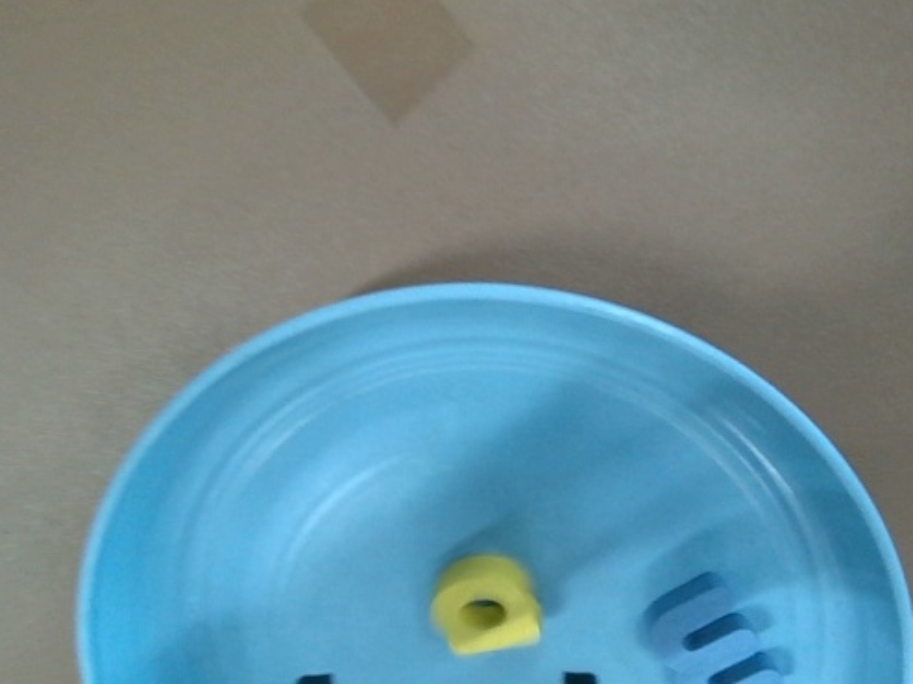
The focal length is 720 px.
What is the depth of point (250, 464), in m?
0.170
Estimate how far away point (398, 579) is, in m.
0.182
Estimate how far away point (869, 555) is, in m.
0.156
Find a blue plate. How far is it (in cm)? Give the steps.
Position in the image: (403, 431)
Edges: (84, 579), (902, 579)
Apparent size = 902 − 84 = 818 px
Real size ≈ 18.2 cm
Distance from the camera = focal length × real size ÷ apparent size = 720 × 18.2 ÷ 818 = 16.0 cm
